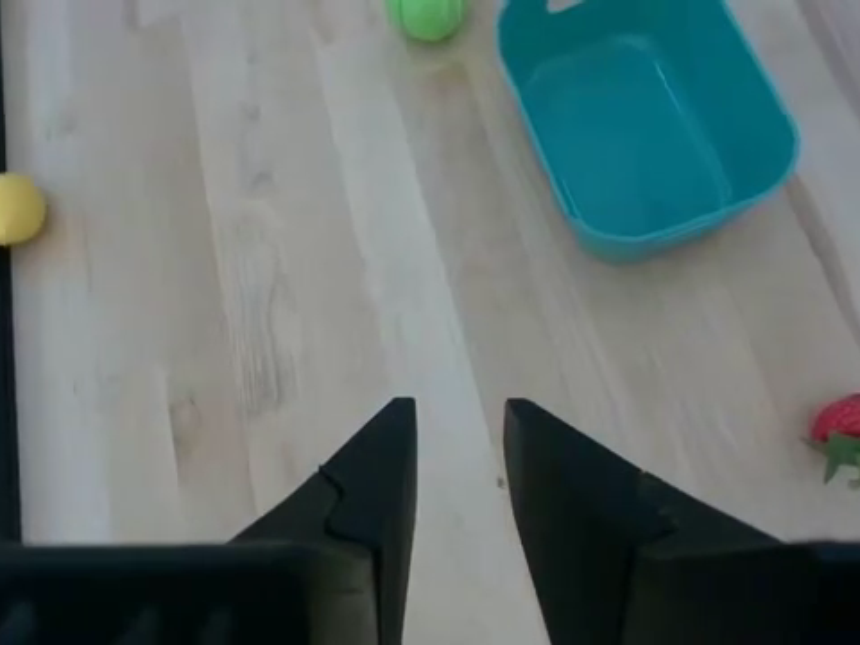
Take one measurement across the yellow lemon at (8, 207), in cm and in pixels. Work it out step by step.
True size ≈ 4.9 cm
Edge pixels: (8, 172), (8, 246)
Size in pixels = 246 − 172 = 74 px
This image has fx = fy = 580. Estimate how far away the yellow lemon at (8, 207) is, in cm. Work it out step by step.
Distance = focal length × true size / size in pixels = 580 × 4.9 / 74 = 38.4 cm
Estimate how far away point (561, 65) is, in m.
0.343
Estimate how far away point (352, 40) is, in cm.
38.6
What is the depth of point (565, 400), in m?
0.304
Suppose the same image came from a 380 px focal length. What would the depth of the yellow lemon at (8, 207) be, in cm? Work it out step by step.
Distance = focal length × true size / size in pixels = 380 × 4.9 / 74 = 25.2 cm
